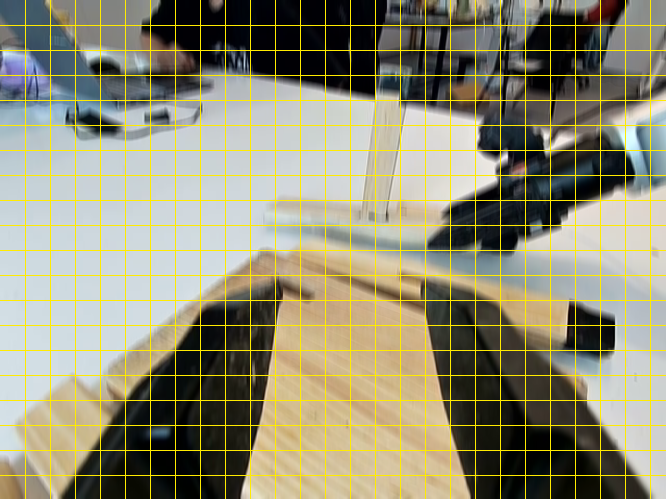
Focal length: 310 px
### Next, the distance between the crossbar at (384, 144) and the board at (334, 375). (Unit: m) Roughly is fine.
about 0.20 m

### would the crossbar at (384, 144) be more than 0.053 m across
no

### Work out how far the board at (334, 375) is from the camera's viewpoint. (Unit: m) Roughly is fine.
about 0.18 m

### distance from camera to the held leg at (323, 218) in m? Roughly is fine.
about 0.32 m

